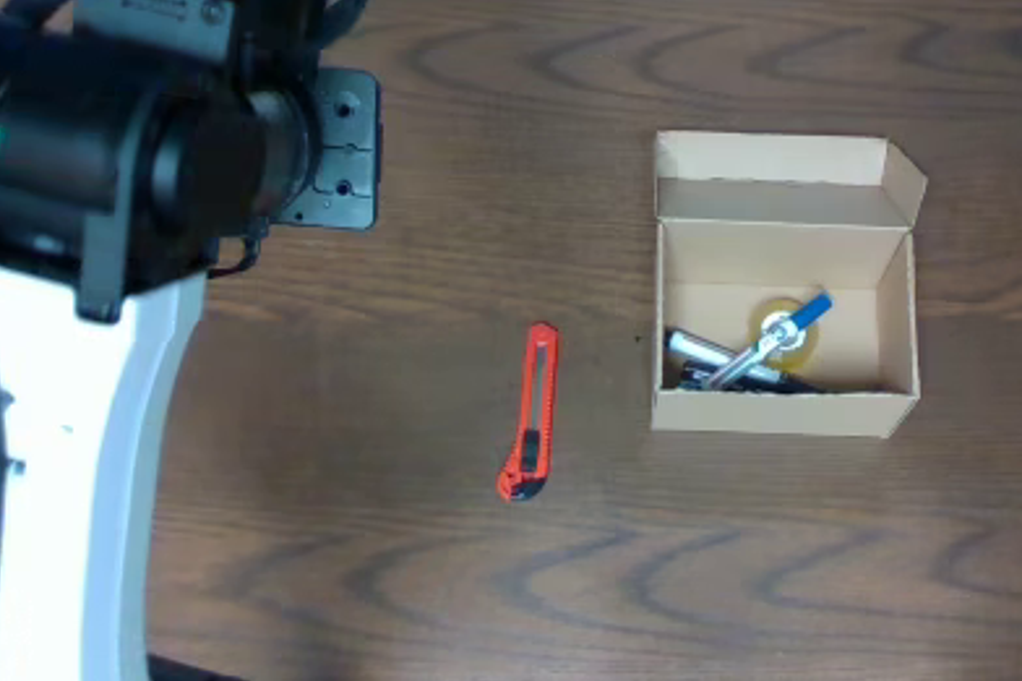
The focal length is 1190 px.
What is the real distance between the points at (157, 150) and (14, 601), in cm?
14.8
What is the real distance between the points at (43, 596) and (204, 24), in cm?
18.1
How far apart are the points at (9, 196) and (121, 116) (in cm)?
4.0
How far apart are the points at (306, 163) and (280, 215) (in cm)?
4.3
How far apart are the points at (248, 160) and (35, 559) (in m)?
0.137
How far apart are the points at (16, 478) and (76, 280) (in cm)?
6.6
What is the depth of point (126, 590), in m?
0.394
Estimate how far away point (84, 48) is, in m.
0.328
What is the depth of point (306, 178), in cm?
48.1
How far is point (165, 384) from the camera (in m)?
0.376
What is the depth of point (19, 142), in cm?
31.8
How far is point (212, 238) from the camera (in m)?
0.368
